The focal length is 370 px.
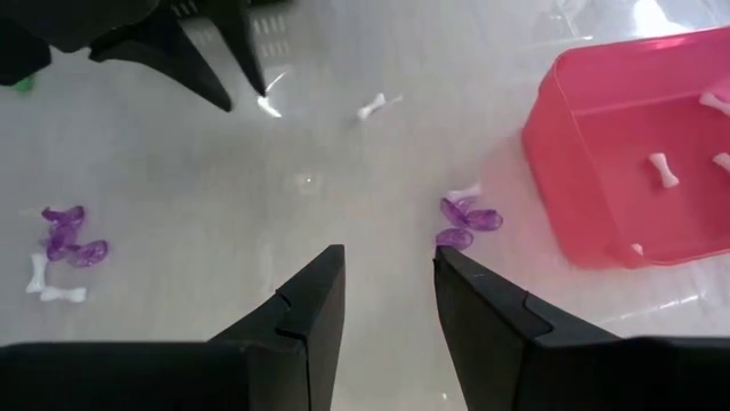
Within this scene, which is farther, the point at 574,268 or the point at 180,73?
the point at 574,268

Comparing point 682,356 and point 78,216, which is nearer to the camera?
point 682,356

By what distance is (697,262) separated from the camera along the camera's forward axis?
23.7cm

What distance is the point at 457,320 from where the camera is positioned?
88 millimetres

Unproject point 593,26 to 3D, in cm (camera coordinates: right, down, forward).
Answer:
(18.9, -14.4, 30.1)

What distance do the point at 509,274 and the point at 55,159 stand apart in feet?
1.049

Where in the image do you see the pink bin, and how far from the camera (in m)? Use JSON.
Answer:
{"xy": [639, 161], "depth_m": 0.258}

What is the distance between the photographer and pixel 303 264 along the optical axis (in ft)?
0.774

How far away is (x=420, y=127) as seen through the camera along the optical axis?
26.9 centimetres

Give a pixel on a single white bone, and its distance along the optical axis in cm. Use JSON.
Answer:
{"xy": [365, 111], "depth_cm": 27.3}

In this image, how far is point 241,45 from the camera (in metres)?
0.207

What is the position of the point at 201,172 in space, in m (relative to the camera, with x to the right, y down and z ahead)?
(-0.112, -0.021, 0.256)

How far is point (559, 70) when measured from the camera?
0.219 metres

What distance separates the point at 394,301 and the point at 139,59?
198mm

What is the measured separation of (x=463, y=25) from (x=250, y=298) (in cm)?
26.3

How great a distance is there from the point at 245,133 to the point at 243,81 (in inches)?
1.77

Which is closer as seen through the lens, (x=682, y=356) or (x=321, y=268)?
(x=682, y=356)

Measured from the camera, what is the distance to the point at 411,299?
0.229 meters

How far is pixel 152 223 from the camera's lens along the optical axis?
9.62 inches
